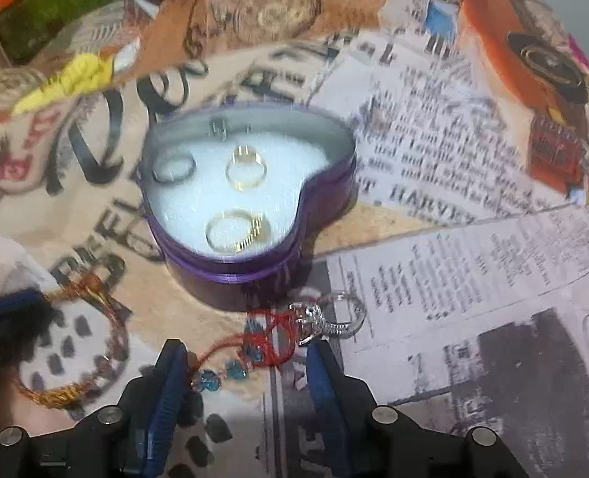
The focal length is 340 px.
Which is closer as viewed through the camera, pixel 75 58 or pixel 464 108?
pixel 464 108

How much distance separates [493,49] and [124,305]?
553 millimetres

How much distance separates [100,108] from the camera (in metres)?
0.230

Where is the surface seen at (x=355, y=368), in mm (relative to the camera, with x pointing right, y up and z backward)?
(24, -48, -121)

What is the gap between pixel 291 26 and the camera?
0.413 metres

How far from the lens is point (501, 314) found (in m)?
0.130

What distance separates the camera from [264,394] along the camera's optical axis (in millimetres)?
114

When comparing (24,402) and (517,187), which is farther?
(517,187)

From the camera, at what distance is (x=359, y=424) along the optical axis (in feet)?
0.246

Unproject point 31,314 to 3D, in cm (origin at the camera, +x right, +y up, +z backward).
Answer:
(-11.4, -3.2, -11.6)

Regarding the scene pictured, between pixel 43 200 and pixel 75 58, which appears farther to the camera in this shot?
pixel 75 58

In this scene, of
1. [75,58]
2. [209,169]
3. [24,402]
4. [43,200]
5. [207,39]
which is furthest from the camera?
[75,58]

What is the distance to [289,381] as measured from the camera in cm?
11.9

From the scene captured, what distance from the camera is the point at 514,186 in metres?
0.173

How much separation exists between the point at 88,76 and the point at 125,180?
433 mm

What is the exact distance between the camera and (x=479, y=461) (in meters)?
0.057

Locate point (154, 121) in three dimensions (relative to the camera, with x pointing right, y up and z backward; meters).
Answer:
(-0.104, 0.092, -0.237)

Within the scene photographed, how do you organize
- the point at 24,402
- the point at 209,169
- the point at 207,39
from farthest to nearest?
1. the point at 207,39
2. the point at 209,169
3. the point at 24,402

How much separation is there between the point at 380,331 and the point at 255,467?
0.069 meters

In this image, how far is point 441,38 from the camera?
304mm

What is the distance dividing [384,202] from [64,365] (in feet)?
0.542

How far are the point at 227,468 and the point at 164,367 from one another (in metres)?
0.041

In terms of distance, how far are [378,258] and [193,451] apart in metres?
0.109
